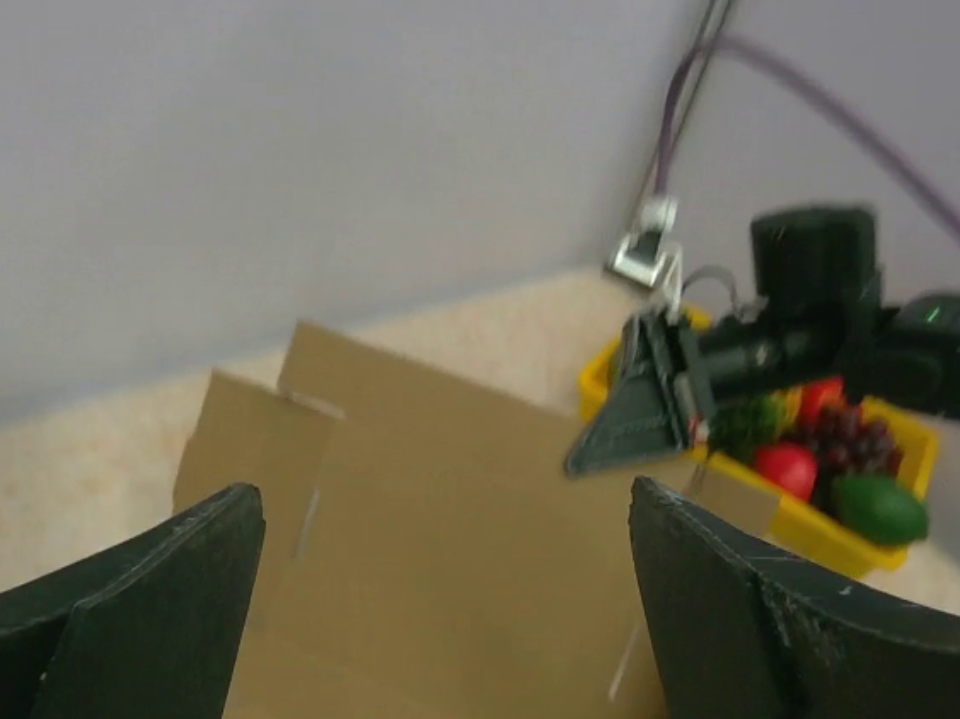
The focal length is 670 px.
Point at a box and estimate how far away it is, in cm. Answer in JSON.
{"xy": [802, 529], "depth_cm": 68.1}
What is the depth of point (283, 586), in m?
0.510
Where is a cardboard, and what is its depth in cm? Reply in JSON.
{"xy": [447, 660], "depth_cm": 48.4}
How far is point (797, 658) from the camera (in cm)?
7.6
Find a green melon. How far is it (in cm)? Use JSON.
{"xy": [879, 510], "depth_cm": 63.8}
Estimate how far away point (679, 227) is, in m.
0.992
